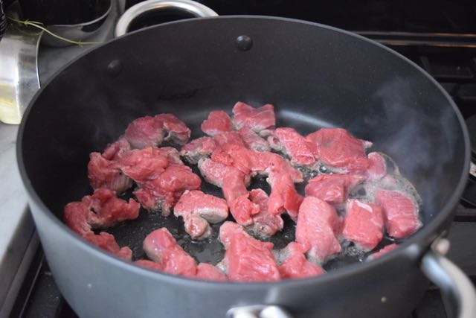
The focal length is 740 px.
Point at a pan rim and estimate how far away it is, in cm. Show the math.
Pixel: (332, 275)
Edges: (20, 171), (459, 197)
Size in the image = √((459 - 20)² + (197 - 171)²) = 440 px
Physical size ≈ 25.3 cm
Depth = focal length × physical size / size in the image = 740 × 25.3 / 440 = 42.5 cm
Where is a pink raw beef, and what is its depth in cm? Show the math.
Pixel: (99, 211)
Edges: (64, 217), (138, 205)
Size in the image = √((138 - 64)² + (217 - 205)²) = 75 px
Physical size ≈ 5.5 cm
Depth = focal length × physical size / size in the image = 740 × 5.5 / 75 = 54.3 cm
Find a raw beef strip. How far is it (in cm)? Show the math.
Pixel: (263, 168)
Edges: (216, 150), (299, 204)
Size in the image = √((299 - 216)² + (204 - 150)²) = 99 px
Physical size ≈ 7.8 cm
Depth = focal length × physical size / size in the image = 740 × 7.8 / 99 = 58.3 cm
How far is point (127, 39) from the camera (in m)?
0.579
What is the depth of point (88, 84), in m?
0.567
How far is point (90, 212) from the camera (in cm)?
53.7
